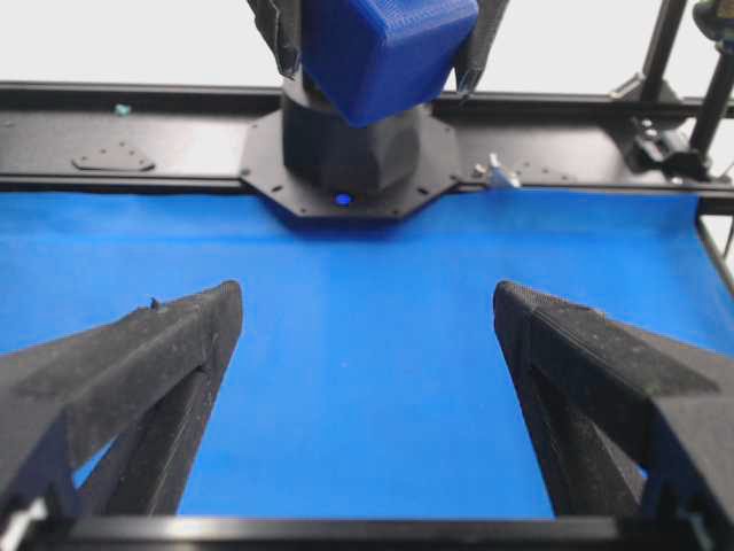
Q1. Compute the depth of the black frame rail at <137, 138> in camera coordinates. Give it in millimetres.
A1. 729 millimeters.

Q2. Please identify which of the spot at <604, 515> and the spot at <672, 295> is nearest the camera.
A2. The spot at <604, 515>.

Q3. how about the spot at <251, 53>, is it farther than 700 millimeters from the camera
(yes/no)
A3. Yes.

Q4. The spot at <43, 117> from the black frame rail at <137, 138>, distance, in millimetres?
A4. 112 millimeters.

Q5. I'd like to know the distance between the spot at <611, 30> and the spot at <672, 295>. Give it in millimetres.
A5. 501 millimeters.

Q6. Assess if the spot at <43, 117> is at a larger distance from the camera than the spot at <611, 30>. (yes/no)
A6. No.

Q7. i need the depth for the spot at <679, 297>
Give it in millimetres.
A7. 571 millimeters.

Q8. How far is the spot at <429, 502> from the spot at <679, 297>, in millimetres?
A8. 277 millimeters.

